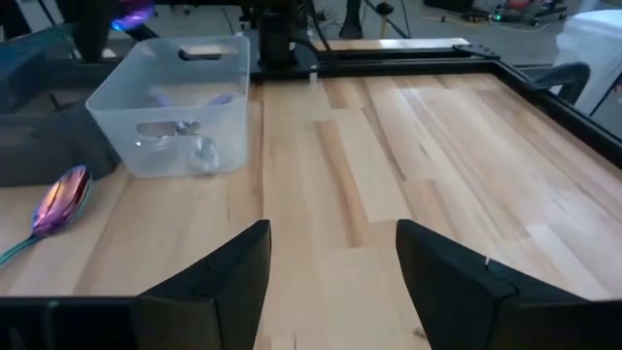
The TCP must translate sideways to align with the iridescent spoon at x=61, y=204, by 8.9 inches to the left.
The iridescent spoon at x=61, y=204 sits 10.6 inches from the camera.
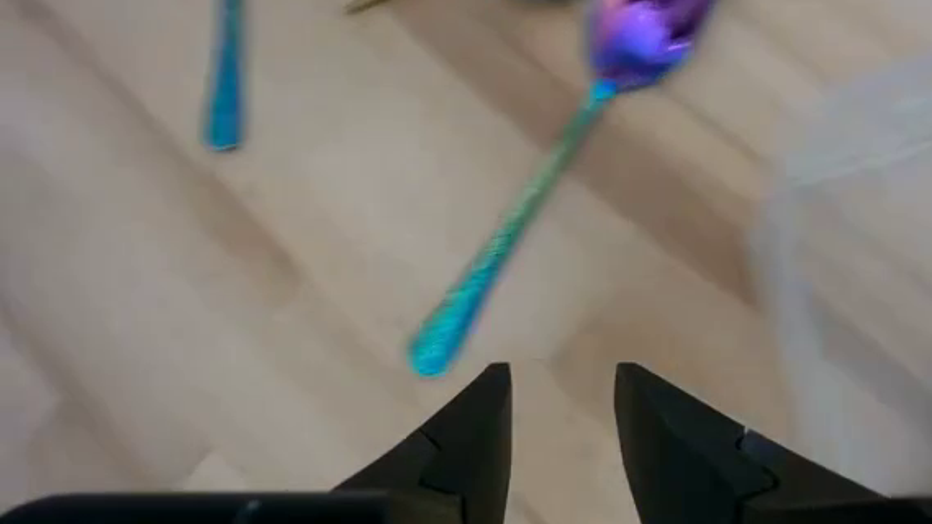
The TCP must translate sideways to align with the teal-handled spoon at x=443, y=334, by 1.8 inches to the left.
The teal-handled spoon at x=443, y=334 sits 9.0 inches from the camera.
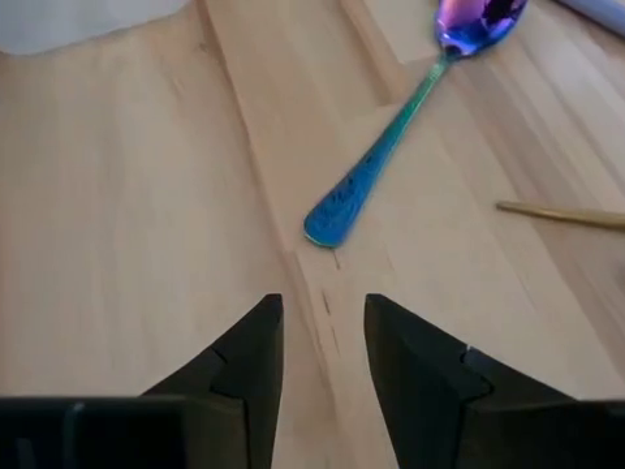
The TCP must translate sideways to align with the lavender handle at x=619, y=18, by 6.9 inches to the right.
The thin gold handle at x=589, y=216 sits 7.6 inches from the camera.
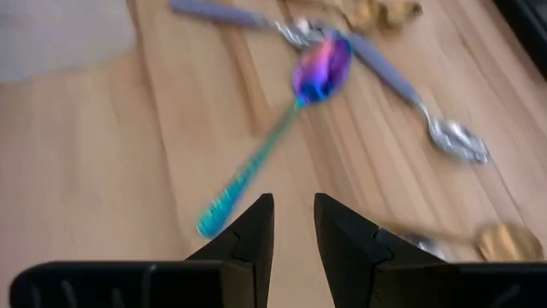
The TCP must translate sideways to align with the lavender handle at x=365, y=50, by 3.2 inches to the right.
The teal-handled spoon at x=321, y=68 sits 9.3 inches from the camera.
